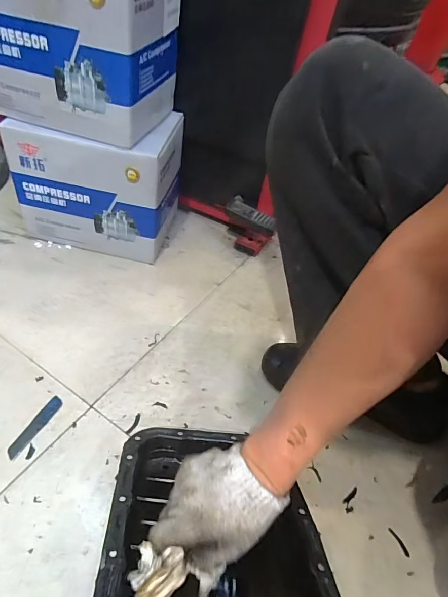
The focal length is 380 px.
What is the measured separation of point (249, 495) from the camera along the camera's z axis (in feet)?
1.109

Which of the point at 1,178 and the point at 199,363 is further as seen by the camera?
the point at 1,178

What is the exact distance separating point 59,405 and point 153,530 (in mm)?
259

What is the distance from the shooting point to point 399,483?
0.514 meters

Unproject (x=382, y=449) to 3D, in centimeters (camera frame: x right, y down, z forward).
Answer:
(22.1, 22.4, 54.4)

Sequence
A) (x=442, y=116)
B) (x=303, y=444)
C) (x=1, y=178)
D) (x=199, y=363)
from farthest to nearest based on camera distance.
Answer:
(x=1, y=178)
(x=199, y=363)
(x=442, y=116)
(x=303, y=444)

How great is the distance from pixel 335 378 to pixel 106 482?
314 mm

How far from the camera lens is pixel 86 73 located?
55.5 cm

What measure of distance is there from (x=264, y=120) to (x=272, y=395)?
1.718 feet

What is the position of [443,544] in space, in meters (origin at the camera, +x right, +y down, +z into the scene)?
(0.266, 0.310, 0.466)

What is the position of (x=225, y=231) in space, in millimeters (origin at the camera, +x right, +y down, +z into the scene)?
(-7, -139, 883)

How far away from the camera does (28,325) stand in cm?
60.1

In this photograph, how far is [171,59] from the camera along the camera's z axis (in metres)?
0.669

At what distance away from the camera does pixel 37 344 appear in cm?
57.3

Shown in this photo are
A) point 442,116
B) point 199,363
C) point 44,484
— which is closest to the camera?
point 442,116

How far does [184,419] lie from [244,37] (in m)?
0.626

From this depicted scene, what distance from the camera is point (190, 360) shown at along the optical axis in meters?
0.607

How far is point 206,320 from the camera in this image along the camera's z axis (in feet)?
2.215

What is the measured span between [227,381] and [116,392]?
173 mm

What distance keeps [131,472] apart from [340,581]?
0.896 feet

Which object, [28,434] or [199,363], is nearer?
[28,434]

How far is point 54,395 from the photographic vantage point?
1.683ft

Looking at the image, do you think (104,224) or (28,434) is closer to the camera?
(28,434)
